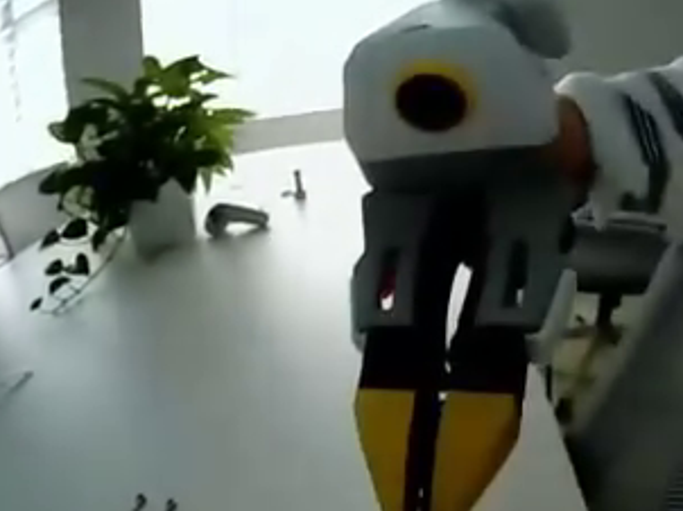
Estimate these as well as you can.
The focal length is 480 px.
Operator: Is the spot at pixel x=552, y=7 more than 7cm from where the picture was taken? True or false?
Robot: True
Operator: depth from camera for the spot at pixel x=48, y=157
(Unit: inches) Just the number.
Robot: 112.7
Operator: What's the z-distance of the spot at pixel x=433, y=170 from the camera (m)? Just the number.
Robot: 0.170
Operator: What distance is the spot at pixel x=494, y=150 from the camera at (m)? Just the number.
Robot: 0.155
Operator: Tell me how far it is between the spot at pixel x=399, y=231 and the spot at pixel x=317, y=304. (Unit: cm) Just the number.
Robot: 38.4
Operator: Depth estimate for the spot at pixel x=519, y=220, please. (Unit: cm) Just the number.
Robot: 16.2
